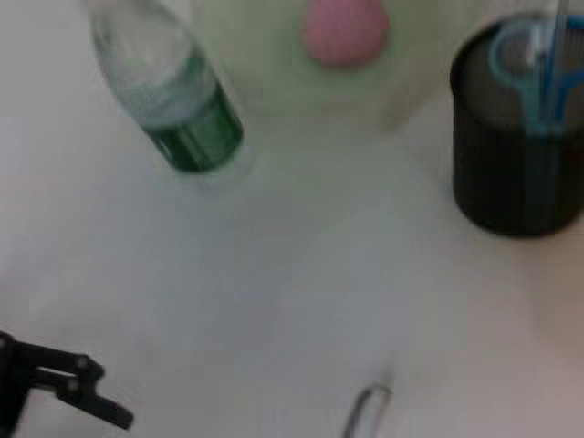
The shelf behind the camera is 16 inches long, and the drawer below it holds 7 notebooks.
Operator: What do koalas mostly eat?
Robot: Koalas mostly eat eucalyptus leaves.
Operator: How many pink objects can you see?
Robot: There is one pink object.
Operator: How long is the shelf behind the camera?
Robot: The shelf is 16 inches long.
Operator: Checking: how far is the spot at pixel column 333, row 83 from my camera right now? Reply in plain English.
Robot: The spot at pixel column 333, row 83 has a depth from the camera of 42.5 centimetres.
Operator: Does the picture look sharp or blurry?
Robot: Rather blurry
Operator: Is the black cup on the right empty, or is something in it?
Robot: Something is in it
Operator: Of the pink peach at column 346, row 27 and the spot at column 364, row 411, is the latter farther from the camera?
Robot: No
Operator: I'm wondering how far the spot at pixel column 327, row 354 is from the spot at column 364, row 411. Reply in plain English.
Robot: The real-world distance between the spot at column 364, row 411 and the spot at pixel column 327, row 354 is approximately 4.2 centimetres.
